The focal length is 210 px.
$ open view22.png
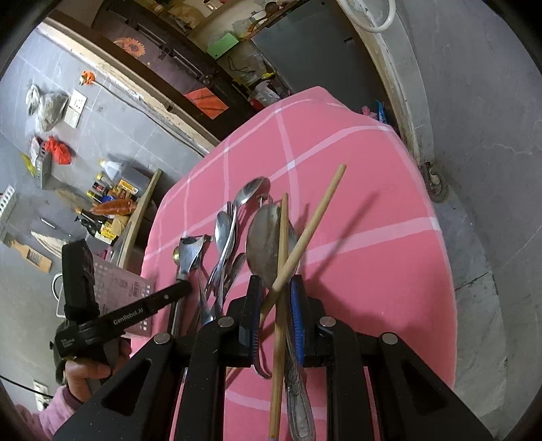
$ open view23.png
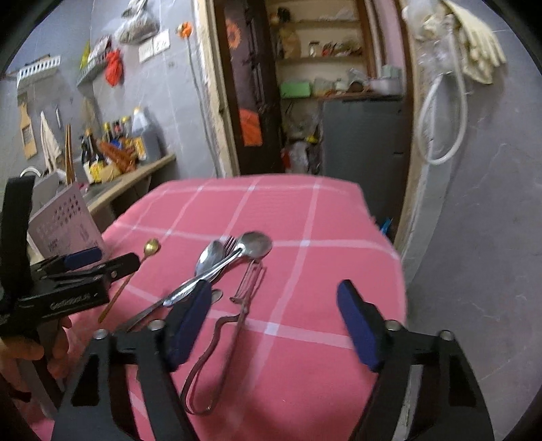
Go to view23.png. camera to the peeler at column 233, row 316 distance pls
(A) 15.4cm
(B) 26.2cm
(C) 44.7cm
A
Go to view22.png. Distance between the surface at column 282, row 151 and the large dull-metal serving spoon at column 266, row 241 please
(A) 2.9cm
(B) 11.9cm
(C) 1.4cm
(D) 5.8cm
B
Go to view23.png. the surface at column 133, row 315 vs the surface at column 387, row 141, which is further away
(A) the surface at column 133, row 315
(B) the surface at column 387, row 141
B
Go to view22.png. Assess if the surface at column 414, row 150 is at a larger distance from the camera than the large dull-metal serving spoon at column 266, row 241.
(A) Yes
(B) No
A
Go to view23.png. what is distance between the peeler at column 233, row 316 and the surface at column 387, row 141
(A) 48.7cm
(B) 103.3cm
B
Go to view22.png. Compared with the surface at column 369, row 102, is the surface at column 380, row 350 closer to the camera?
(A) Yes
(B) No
A
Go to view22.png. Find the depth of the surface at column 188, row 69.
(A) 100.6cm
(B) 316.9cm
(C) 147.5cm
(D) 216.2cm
A
